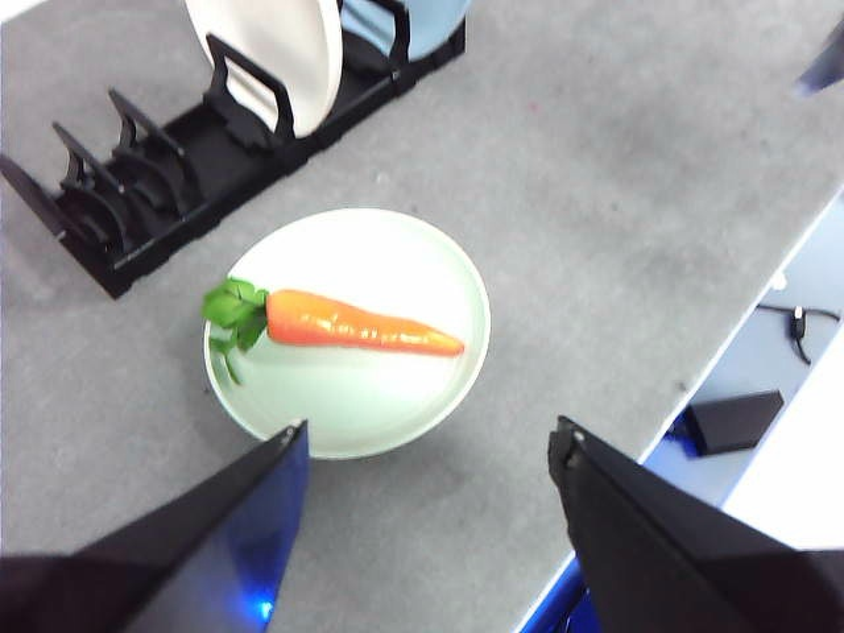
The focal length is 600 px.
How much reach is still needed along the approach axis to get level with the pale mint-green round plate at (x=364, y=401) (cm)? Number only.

26.6

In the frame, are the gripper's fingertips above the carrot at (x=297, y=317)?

no

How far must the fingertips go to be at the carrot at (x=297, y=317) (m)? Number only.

0.321

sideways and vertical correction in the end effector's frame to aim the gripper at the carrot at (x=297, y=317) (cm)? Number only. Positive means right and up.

[-9.7, -7.9]

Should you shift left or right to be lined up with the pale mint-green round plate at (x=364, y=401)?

left

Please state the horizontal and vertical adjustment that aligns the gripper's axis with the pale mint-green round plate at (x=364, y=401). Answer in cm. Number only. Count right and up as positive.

[-4.8, -13.0]

